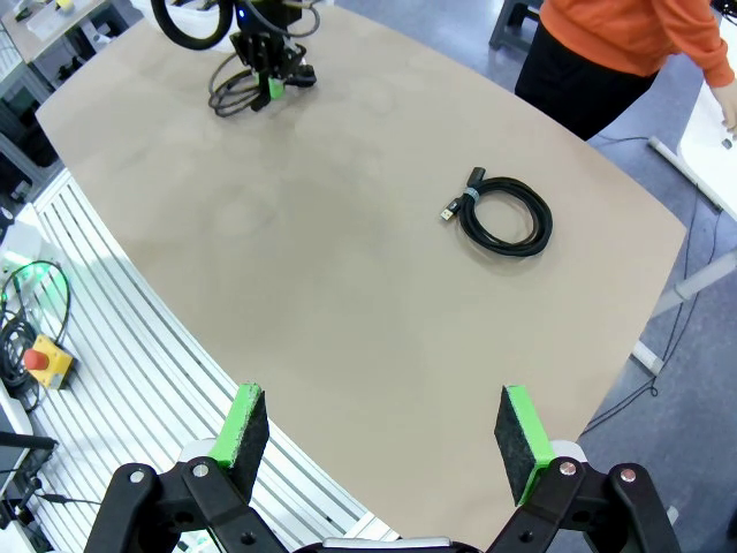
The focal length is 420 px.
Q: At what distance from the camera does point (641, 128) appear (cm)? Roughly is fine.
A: 167 centimeters
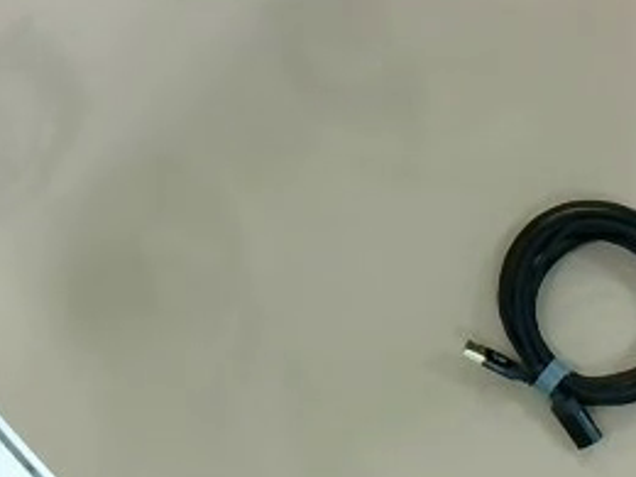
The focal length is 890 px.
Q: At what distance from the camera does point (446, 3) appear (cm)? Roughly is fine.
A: 59 centimeters
